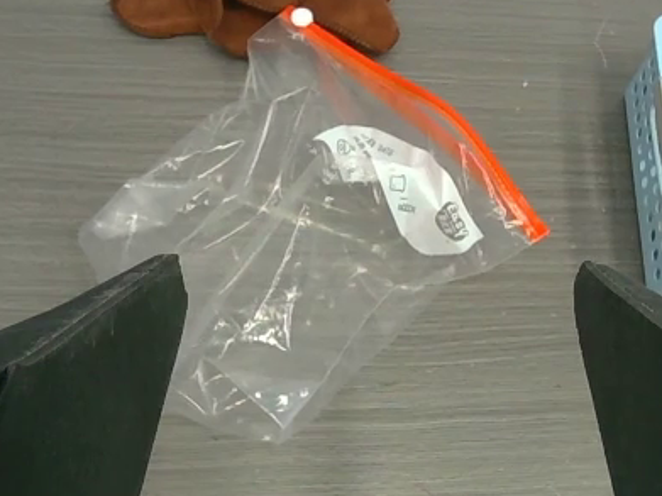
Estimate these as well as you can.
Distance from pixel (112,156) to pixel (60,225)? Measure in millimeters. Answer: 60
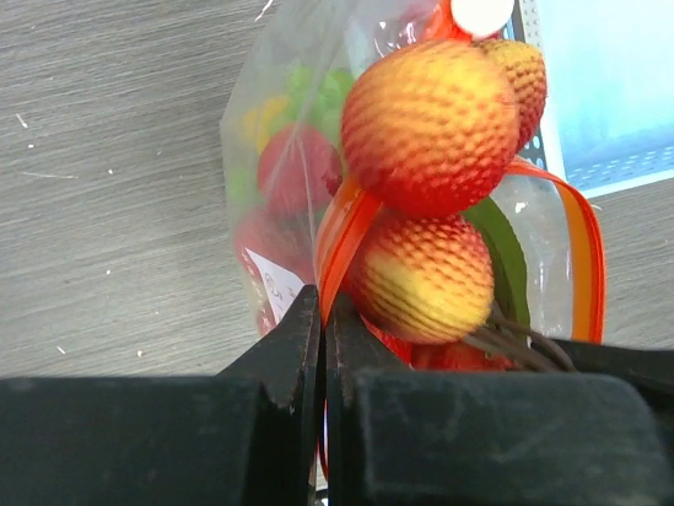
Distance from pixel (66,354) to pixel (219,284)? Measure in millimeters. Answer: 124
